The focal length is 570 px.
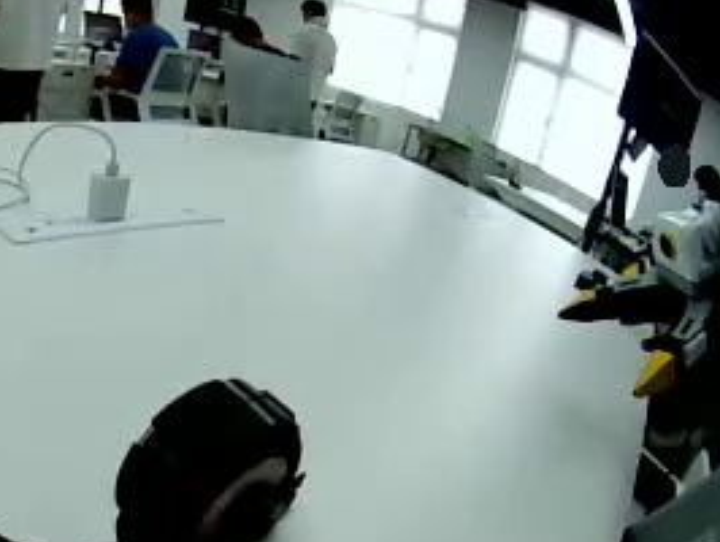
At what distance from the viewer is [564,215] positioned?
3.489 meters

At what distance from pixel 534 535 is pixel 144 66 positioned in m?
3.646

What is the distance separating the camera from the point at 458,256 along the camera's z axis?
3.334 ft

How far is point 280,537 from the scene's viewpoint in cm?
27.9

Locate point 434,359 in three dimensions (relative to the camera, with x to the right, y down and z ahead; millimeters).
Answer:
(75, 82, 565)

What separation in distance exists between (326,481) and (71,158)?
73.2cm

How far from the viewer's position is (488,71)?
578.3cm

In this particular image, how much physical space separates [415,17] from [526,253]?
18.330 feet

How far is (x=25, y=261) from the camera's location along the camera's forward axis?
0.457 metres

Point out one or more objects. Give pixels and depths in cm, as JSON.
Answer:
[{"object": "case", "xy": [212, 478], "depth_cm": 20.4}]

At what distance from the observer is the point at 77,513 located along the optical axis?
0.776 ft

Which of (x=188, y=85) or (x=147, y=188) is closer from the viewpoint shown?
(x=147, y=188)

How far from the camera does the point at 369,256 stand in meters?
0.809

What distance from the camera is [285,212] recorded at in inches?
34.27

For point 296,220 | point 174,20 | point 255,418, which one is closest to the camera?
point 255,418

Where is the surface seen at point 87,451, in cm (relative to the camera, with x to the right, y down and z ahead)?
(-14.7, 9.9, 27.8)

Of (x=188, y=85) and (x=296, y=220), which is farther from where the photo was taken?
(x=188, y=85)

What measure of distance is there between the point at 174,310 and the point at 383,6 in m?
6.693
